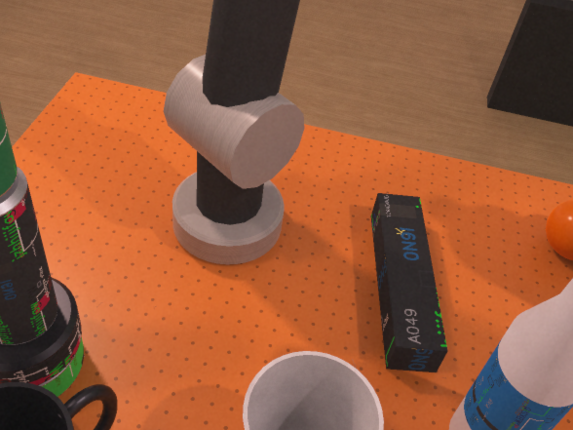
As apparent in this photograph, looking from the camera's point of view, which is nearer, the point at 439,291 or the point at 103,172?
the point at 439,291

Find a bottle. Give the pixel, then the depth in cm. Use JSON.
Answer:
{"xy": [546, 362], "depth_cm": 38.8}

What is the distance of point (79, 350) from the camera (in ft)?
1.631

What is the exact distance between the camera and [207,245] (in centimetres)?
58.2

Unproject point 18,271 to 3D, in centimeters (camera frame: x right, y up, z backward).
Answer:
(-16.7, -3.5, -39.3)

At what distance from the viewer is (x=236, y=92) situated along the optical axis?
1.599 feet

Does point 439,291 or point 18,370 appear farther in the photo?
point 439,291

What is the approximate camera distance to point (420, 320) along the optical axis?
53.9cm

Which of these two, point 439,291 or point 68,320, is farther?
point 439,291

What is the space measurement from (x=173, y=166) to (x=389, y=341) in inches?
11.97

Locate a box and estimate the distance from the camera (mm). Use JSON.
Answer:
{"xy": [406, 286], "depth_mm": 562}

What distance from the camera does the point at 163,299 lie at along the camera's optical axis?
568 mm

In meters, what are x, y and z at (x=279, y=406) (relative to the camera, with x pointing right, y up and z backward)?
(-0.005, -0.139, -0.465)

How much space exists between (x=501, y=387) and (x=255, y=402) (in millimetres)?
165

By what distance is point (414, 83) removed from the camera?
217.6 centimetres

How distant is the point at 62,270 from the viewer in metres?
0.578

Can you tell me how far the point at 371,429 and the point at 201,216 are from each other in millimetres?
262

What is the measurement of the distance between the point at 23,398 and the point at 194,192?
0.874 ft

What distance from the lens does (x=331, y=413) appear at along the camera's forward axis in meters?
0.467
